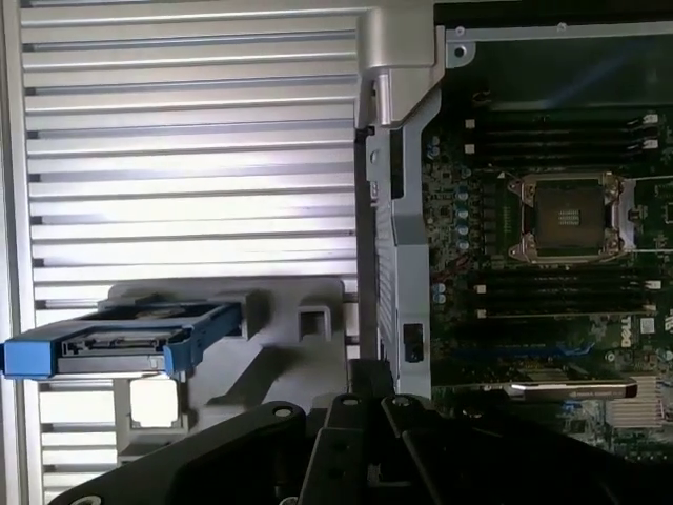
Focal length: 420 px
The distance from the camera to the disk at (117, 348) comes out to 233 millimetres.
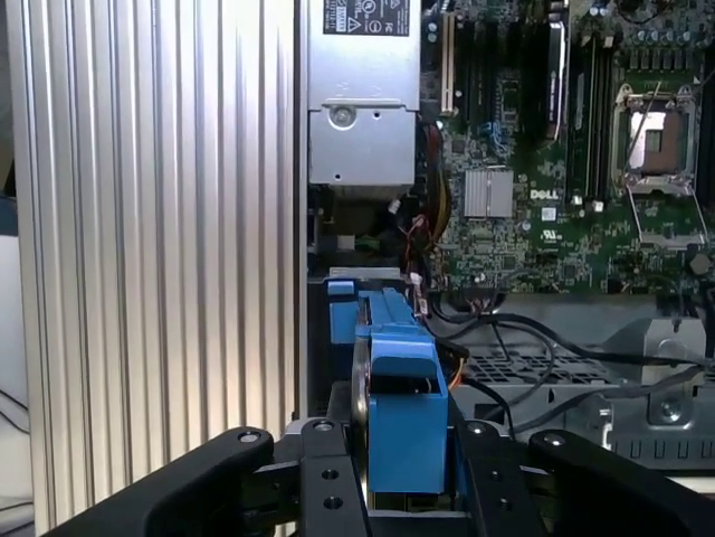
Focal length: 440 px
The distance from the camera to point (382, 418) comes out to 116 millimetres.
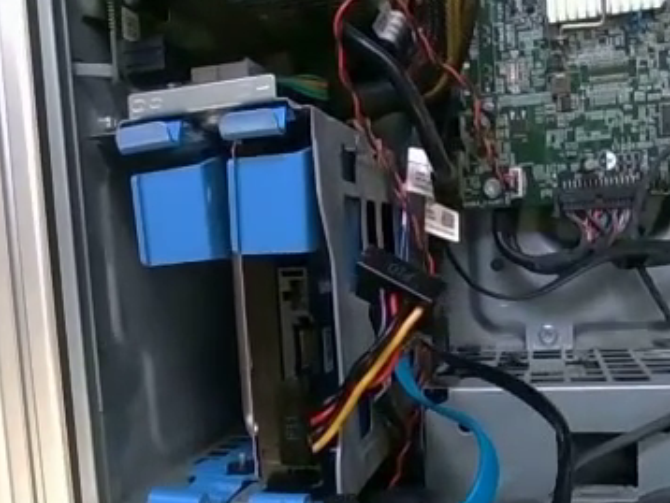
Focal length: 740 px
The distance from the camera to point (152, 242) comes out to 210 millimetres.
